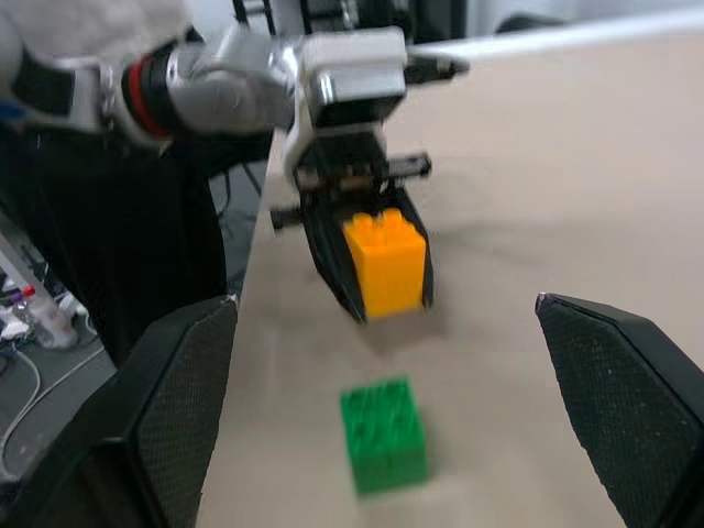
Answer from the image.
Operator: Check: the point at (617, 337) nearer than 10 cm to camera?
A: Yes
B: No
Robot: A
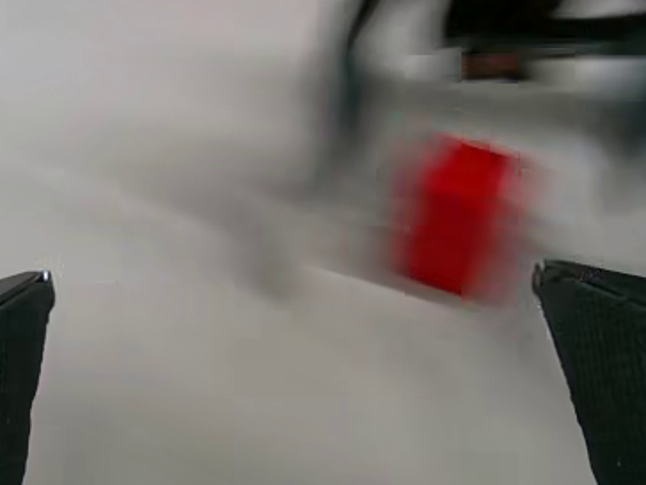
Operator: Check: the point at (345, 258) nearer than 47 cm to camera?
A: No
B: Yes
Robot: B
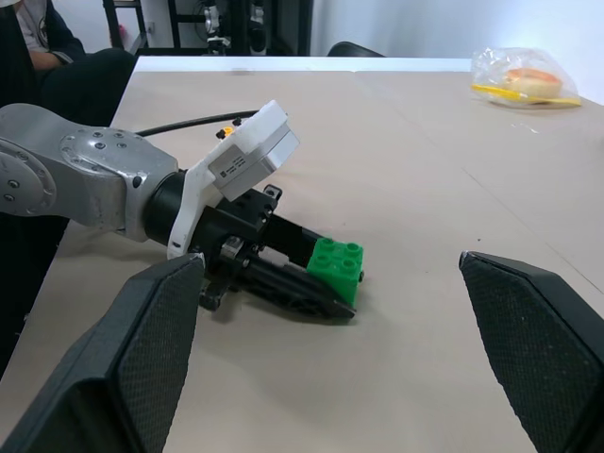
Operator: Check: the point at (378, 266) nearer than 50 cm to camera?
A: Yes
B: No
Robot: A
